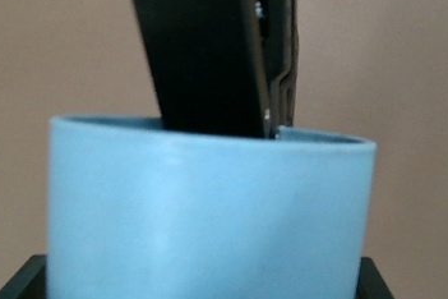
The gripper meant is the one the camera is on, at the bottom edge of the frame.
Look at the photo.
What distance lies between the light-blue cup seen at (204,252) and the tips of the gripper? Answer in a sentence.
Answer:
Right now, the light-blue cup seen at (204,252) is 0.068 meters from the gripper tips.
